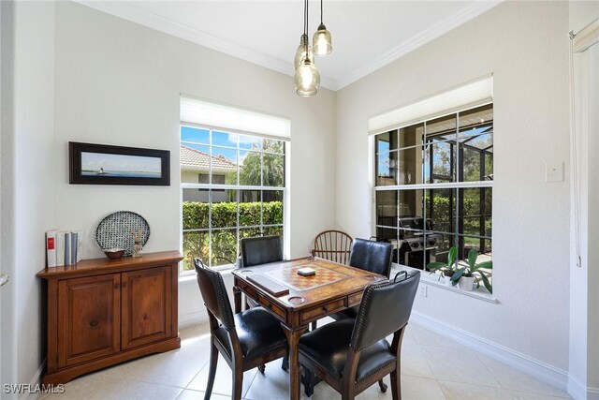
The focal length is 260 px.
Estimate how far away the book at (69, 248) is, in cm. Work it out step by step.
Endpoints: (68, 232), (68, 265)
Physical size ≈ 26.6 cm
Apparent size = 265 - 232 = 33 px
Distance = focal length * physical size / apparent size = 260 * 26.6 / 33 = 209.6 cm
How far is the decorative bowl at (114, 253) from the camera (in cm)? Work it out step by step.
Endpoints: (104, 253), (125, 250)
Physical size ≈ 18.1 cm
Apparent size = sqrt((125 - 104)^2 + (253 - 250)^2) = 21 px
Distance = focal length * physical size / apparent size = 260 * 18.1 / 21 = 224.1 cm
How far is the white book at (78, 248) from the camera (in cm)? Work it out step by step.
Endpoints: (77, 230), (78, 262)
Physical size ≈ 26.8 cm
Apparent size = sqrt((78 - 77)^2 + (262 - 230)^2) = 32 px
Distance = focal length * physical size / apparent size = 260 * 26.8 / 32 = 217.8 cm
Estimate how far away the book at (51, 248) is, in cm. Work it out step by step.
Endpoints: (51, 230), (51, 267)
Physical size ≈ 28.6 cm
Apparent size = 267 - 230 = 37 px
Distance = focal length * physical size / apparent size = 260 * 28.6 / 37 = 201.0 cm
